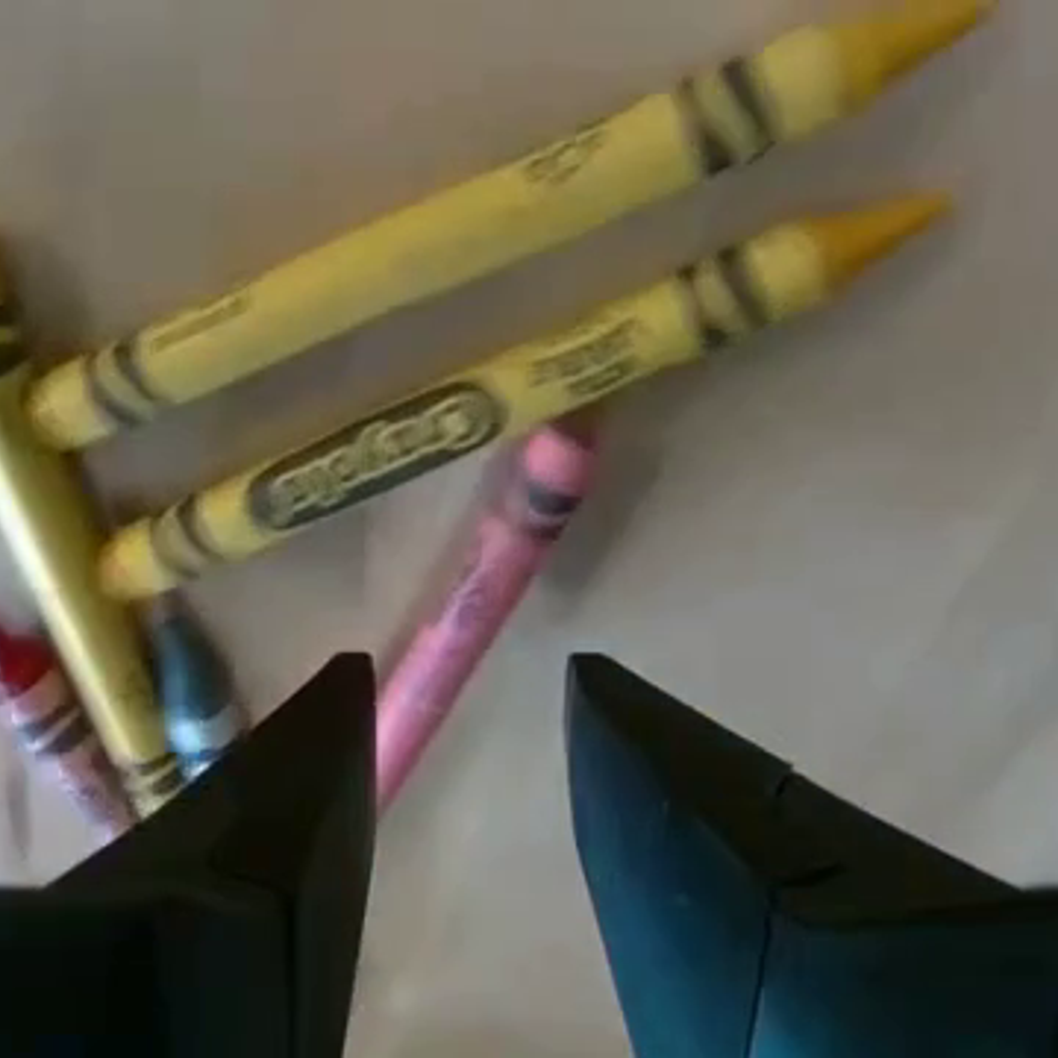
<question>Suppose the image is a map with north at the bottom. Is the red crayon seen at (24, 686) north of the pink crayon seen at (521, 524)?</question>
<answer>Yes</answer>
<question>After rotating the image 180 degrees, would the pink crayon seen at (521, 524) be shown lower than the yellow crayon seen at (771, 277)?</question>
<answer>No</answer>
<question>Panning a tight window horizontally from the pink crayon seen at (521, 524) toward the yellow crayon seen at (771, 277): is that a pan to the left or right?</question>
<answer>Right</answer>
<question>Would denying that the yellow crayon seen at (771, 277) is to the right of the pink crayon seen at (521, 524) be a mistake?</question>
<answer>Yes</answer>
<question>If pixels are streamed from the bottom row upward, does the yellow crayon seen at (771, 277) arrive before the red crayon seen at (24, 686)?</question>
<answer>No</answer>
